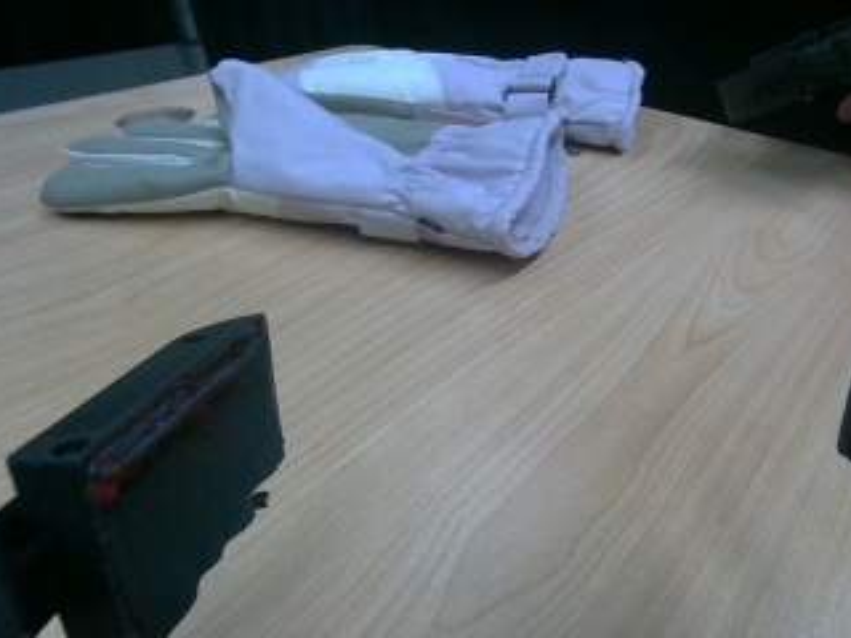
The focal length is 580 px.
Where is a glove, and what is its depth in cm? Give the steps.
Location: (397, 83)
Edges: (303, 61), (635, 107)
Span in pixels = √((635 - 303)² + (107 - 61)²) = 335 px
True span ≈ 21.8 cm
Distance from the camera = focal length · true span / span in pixels = 580 · 21.8 / 335 = 37.7 cm
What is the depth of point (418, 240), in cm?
25.2
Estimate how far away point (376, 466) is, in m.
0.161
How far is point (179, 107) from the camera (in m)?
0.415
